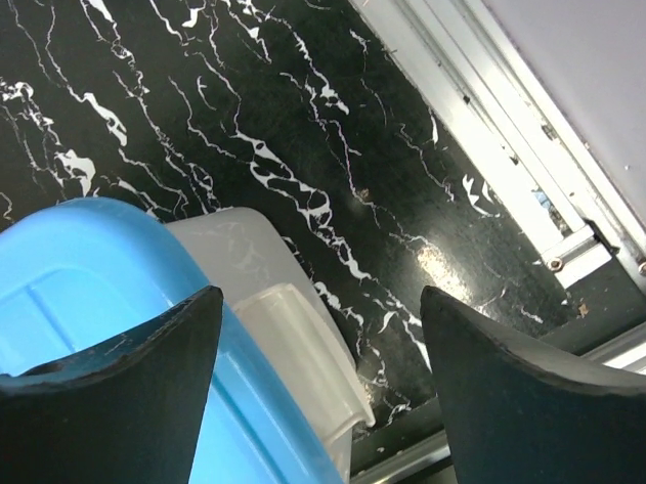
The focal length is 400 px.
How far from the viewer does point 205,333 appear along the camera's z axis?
5.01 inches

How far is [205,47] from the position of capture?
12.07 inches

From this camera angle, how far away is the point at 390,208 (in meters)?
0.31

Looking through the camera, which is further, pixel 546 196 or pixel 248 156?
pixel 248 156

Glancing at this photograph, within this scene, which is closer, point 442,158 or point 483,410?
point 483,410

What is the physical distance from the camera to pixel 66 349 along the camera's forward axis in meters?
0.17

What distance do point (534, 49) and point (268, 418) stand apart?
0.28m

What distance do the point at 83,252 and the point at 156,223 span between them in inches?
1.07

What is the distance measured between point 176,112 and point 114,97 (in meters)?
0.06

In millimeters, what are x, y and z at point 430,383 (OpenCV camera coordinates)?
(92, 120, 339)

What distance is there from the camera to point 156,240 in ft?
0.49

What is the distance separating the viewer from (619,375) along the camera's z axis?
6.6cm

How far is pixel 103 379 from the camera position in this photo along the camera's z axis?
0.07 meters

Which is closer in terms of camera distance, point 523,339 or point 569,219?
point 523,339

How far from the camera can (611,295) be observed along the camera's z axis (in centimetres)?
29.6

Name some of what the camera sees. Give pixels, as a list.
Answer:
- clear latch (304, 348)

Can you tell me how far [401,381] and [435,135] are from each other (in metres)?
0.20

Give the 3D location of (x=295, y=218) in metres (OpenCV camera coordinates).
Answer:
(-0.022, -0.019, 0.326)
